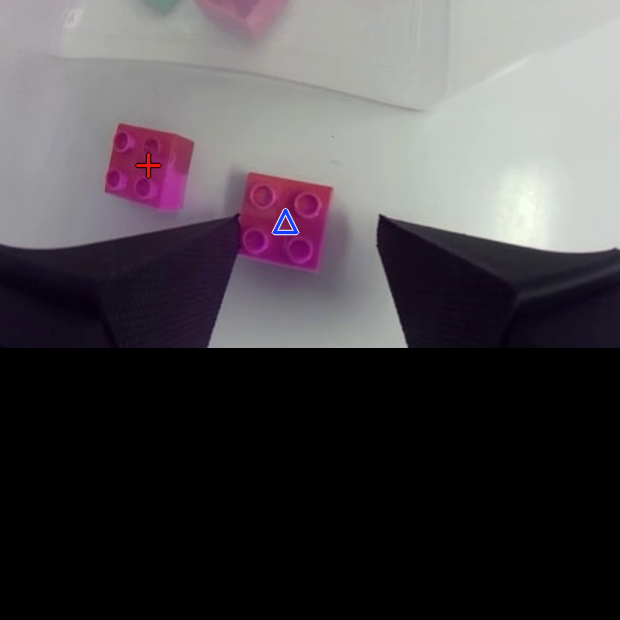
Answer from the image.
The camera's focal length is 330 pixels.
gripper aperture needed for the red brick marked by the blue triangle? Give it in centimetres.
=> It's about 3.1 cm across.
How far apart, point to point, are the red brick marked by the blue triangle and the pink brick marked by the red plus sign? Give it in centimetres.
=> My estimate is 6.0 cm.
